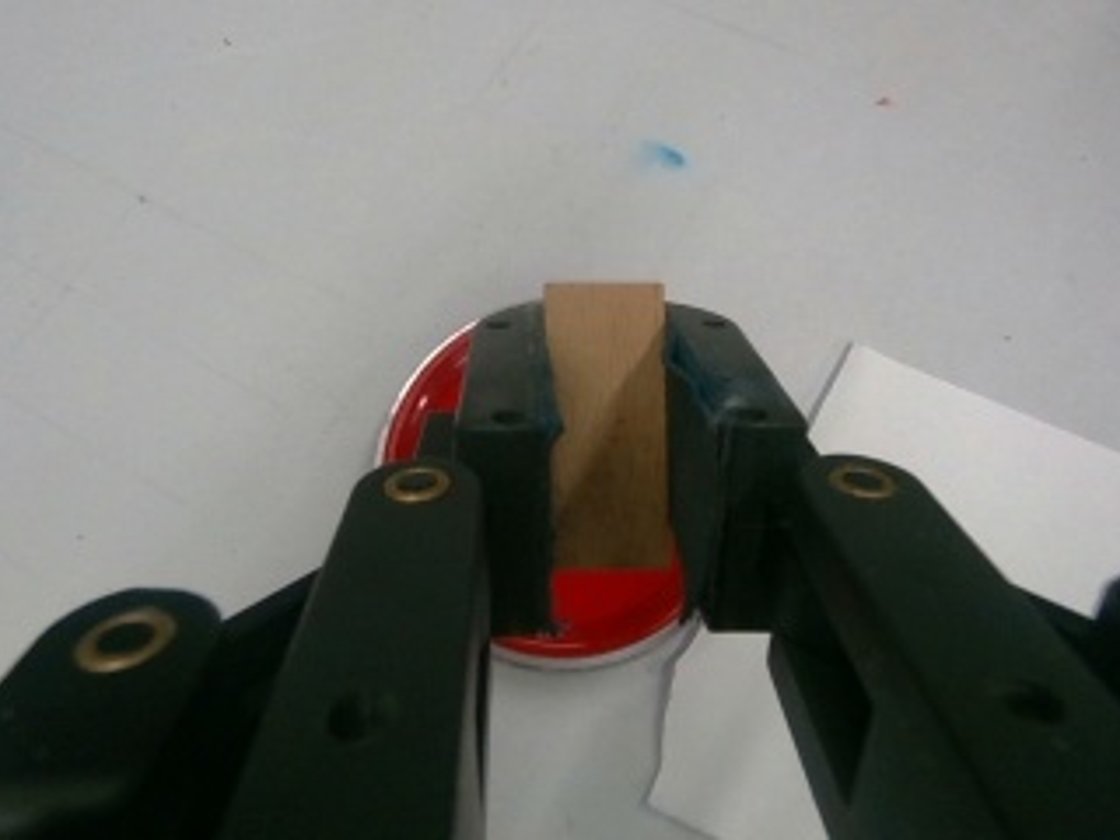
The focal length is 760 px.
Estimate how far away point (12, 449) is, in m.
0.18
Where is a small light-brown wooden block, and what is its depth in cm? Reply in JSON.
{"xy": [603, 316], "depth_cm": 9.9}
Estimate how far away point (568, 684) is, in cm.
15.7
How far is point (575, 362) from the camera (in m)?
0.10
